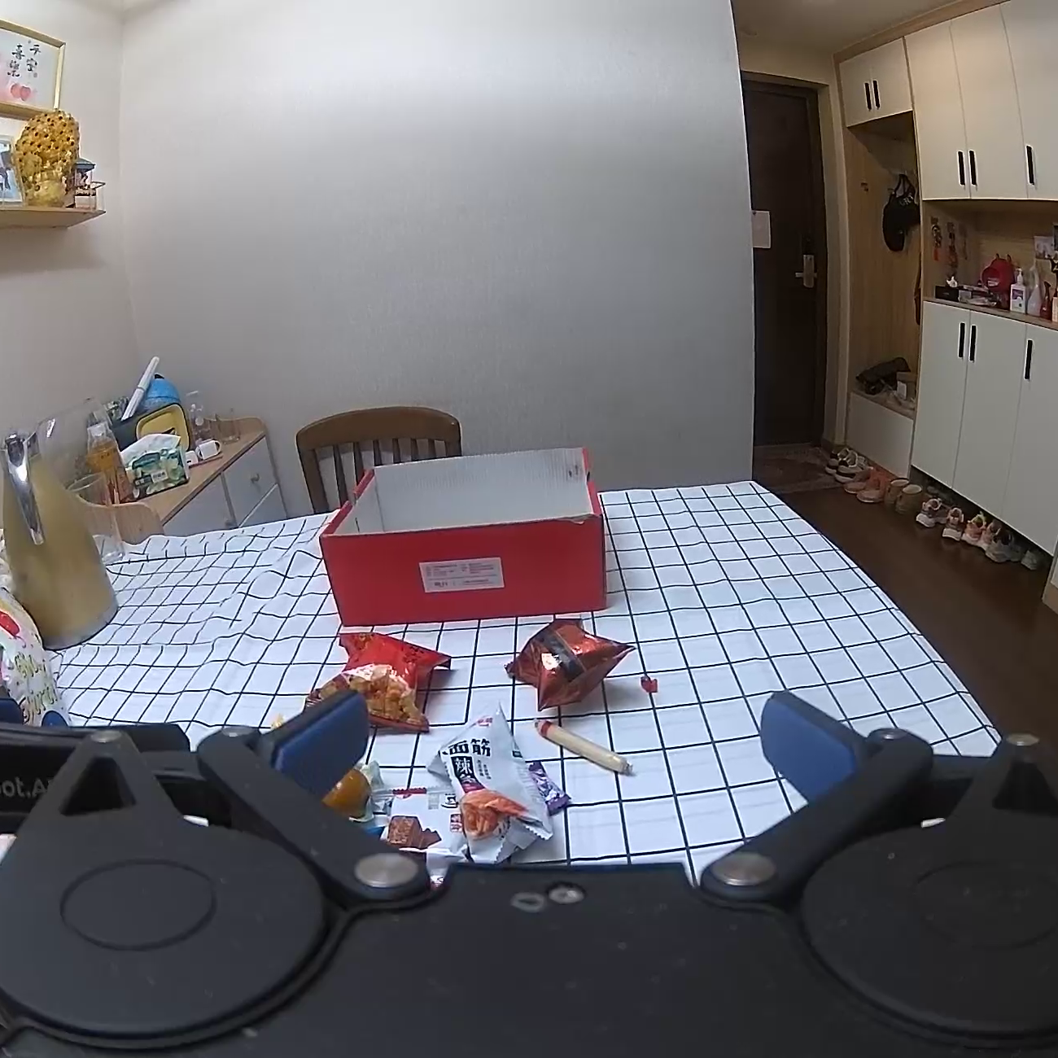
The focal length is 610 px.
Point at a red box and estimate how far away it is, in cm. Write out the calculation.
Location: (465, 538)
Edges: (321, 550), (602, 528)
Apparent size = sqrt((602 - 321)^2 + (550 - 528)^2) = 282 px
True size ≈ 27.6 cm
Depth = focal length * true size / apparent size = 610 * 27.6 / 282 = 59.7 cm
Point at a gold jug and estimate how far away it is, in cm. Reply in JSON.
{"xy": [63, 585], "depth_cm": 56.4}
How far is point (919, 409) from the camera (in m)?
2.396
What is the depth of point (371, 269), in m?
1.281
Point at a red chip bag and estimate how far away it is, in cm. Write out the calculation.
Location: (561, 659)
Edges: (537, 632), (595, 687)
Apparent size = sqrt((595 - 537)^2 + (687 - 632)^2) = 80 px
True size ≈ 6.5 cm
Depth = focal length * true size / apparent size = 610 * 6.5 / 80 = 49.6 cm
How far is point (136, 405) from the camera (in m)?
1.133
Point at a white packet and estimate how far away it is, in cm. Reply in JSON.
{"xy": [483, 762], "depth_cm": 38.9}
